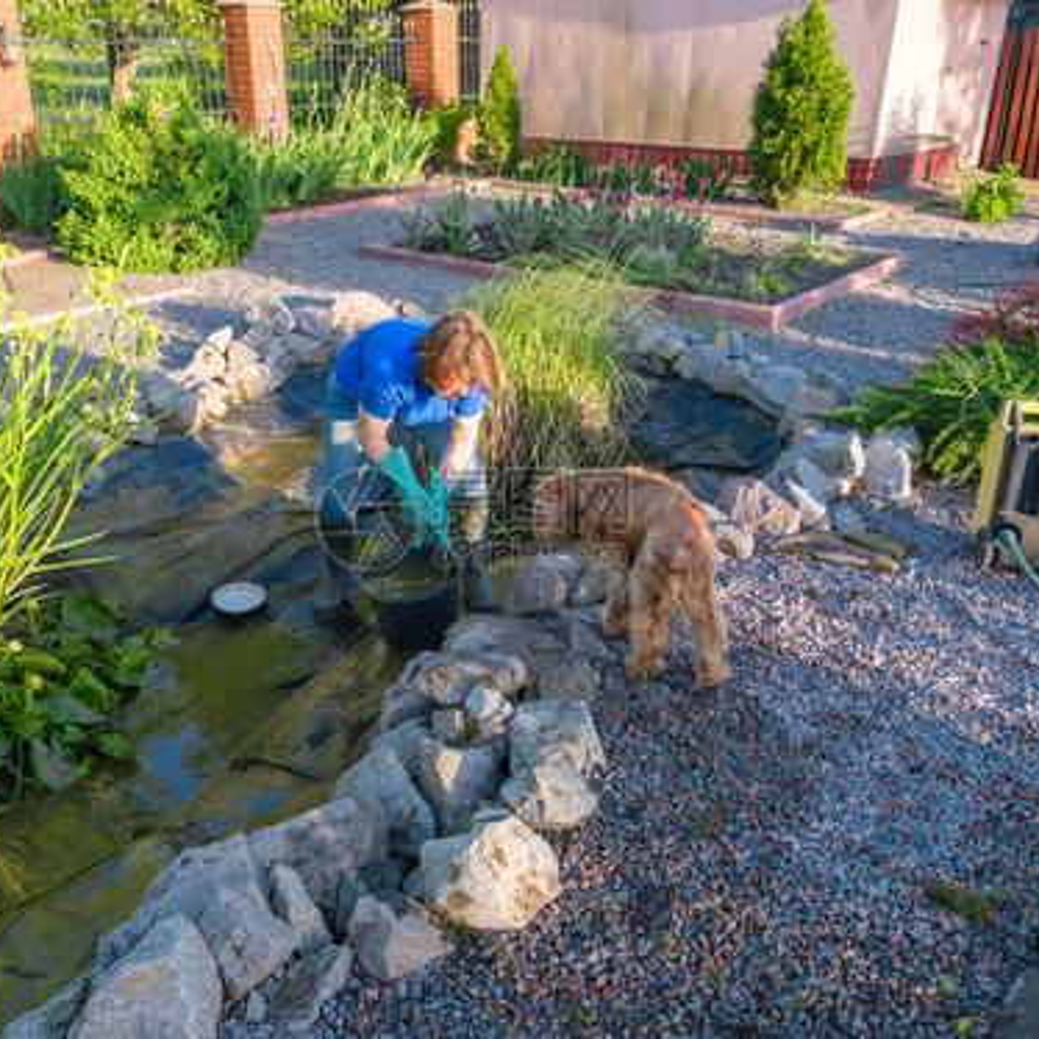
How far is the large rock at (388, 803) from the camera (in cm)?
245.7
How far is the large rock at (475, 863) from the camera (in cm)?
211.9
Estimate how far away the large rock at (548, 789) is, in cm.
234.8
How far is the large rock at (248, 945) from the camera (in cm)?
200.0
